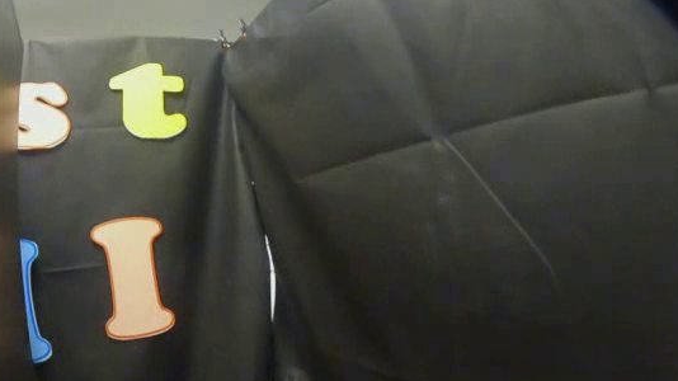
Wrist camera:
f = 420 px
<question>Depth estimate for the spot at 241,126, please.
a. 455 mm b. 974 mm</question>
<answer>b.</answer>
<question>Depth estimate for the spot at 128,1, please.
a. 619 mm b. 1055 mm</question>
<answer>b.</answer>
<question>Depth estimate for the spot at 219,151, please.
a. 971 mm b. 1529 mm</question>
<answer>a.</answer>
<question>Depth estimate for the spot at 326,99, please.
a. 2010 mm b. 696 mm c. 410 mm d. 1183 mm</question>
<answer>b.</answer>
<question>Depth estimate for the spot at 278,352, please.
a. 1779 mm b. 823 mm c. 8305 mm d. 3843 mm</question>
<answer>b.</answer>
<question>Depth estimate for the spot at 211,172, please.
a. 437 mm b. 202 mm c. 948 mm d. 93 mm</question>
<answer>c.</answer>
